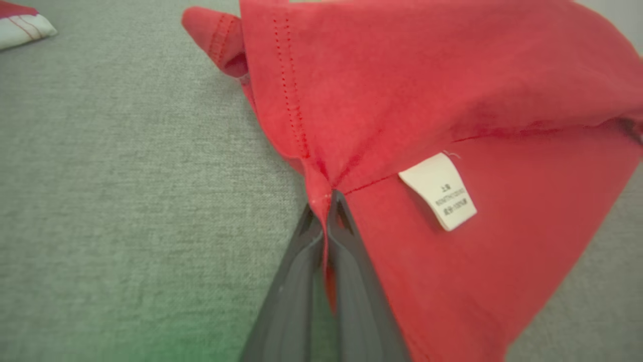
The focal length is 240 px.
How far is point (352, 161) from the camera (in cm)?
11.2
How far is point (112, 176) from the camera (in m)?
0.097
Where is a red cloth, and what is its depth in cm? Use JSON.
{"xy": [389, 81], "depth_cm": 11.6}
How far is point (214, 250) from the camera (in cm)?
9.1
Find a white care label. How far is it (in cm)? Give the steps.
Location: (432, 177)
Endpoints: (421, 162), (462, 222)
Apparent size = sqrt((462 - 421)^2 + (222 - 162)^2) = 73 px
True size: about 3.4 cm
Distance from the camera = focal length * true size / apparent size = 240 * 3.4 / 73 = 11.2 cm
